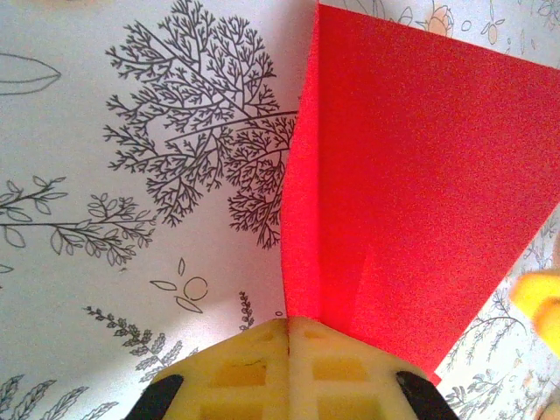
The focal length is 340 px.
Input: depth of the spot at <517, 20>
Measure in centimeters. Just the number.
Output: 18
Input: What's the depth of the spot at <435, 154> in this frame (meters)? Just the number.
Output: 0.11
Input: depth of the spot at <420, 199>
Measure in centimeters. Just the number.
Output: 11
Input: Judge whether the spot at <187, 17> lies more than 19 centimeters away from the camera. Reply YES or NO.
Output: NO
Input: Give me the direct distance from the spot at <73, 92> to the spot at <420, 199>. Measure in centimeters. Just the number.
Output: 10
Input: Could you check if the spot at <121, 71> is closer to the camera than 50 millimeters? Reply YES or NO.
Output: NO
